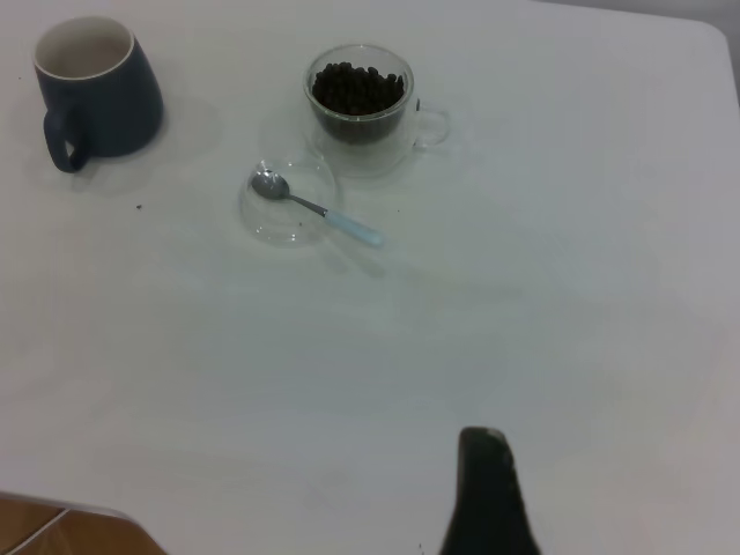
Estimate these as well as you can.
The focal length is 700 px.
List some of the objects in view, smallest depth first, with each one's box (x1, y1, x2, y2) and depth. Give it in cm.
dark blue mug: [35, 16, 164, 172]; 54.4 cm
clear glass saucer: [239, 151, 338, 246]; 57.4 cm
clear glass cup: [303, 44, 450, 177]; 57.7 cm
spoon with blue handle: [250, 164, 384, 247]; 58.8 cm

